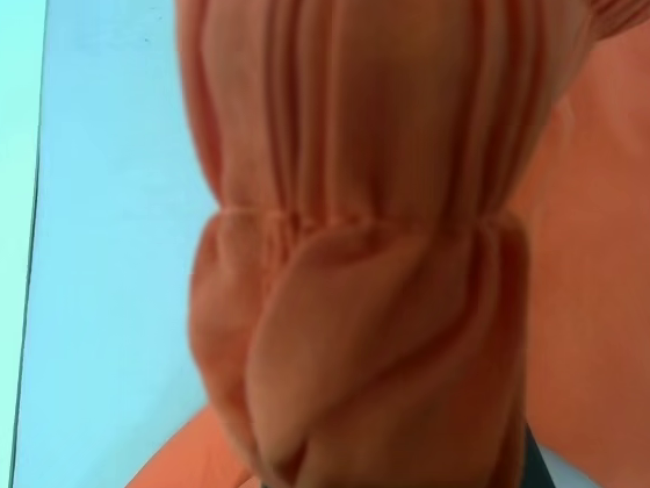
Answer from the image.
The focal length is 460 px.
Q: What is the distance between the camera and the point at (44, 189)? Measure in centimeters. Number only.
A: 26.9
Q: Say whether the point at (66, 156) sits closer to the lens than the point at (629, 414) does. Write 1 for yes and 0 for no.
A: 0
Q: Which is farther away in this picture, the point at (607, 99) or the point at (307, 259)?
A: point at (607, 99)
Q: The point at (334, 71) — depth? Measure in centimeters. Number only.
A: 7.1
Q: Depth estimate for the point at (291, 257), please. Measure in centimeters. Number only.
A: 7.6
